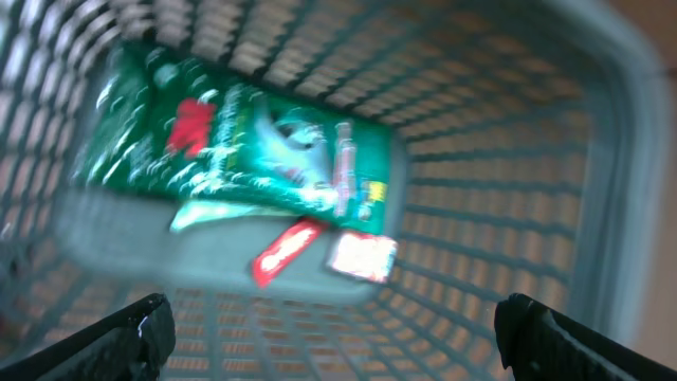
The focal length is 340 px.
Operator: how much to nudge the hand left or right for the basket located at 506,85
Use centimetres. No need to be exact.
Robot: right by 14 centimetres
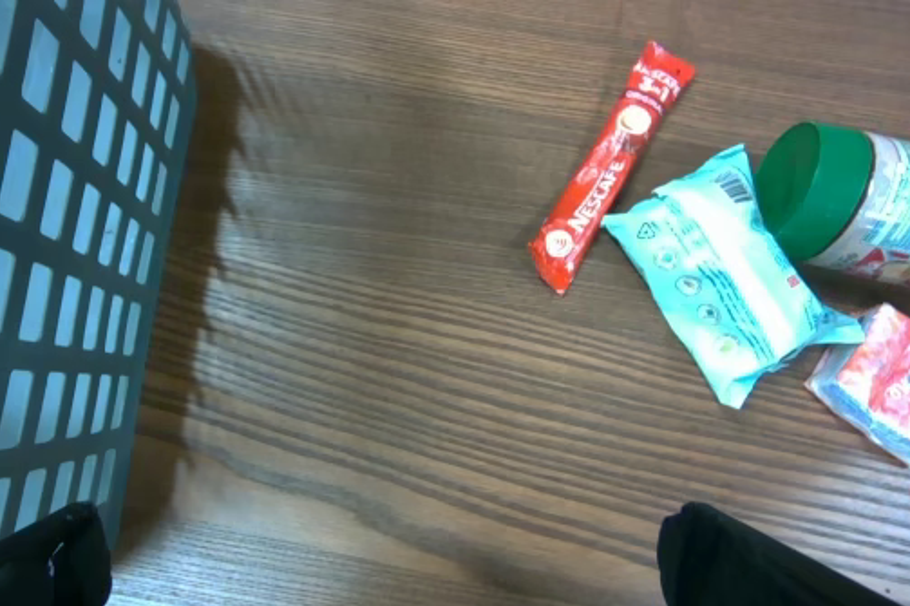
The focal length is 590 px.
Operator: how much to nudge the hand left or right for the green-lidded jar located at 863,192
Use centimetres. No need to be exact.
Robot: right by 22 centimetres
